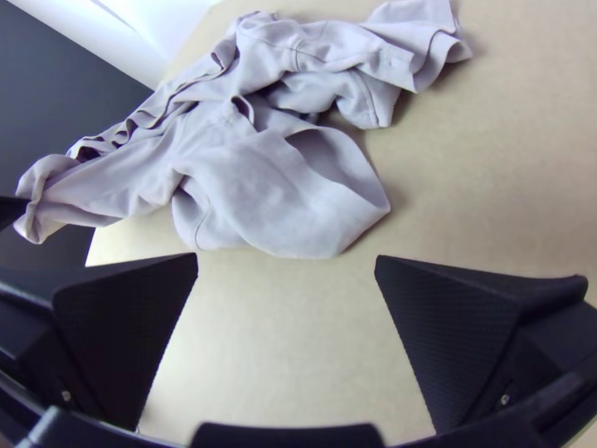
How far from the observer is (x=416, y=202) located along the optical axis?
6.11 inches

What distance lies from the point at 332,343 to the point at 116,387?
0.130 metres

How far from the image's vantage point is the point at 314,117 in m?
0.197

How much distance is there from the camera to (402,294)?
0.297 ft

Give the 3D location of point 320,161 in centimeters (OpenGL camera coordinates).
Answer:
(1.4, 4.0, -17.9)

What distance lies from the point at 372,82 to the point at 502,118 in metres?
0.088

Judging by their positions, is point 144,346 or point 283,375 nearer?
point 144,346

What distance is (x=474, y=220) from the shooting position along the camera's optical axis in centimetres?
13.5

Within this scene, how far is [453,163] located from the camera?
0.482 feet

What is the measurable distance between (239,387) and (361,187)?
16.9cm

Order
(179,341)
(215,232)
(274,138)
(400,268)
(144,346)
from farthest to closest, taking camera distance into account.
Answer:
(179,341) → (215,232) → (274,138) → (400,268) → (144,346)

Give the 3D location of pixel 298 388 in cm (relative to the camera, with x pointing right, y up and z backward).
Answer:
(0.1, -10.9, -16.6)

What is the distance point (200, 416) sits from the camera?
0.655 feet

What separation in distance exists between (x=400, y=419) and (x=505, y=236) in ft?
0.382

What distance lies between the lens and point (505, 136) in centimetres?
13.1

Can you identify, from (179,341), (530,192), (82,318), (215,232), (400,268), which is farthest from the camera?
(179,341)

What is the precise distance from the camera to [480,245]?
5.15 inches

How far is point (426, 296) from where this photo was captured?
0.076 metres

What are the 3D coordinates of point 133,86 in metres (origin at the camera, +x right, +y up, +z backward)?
(-0.815, 0.654, -1.107)

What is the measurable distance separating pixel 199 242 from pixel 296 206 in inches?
3.44

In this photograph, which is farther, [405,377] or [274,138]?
[274,138]

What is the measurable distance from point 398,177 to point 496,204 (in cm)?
6.3
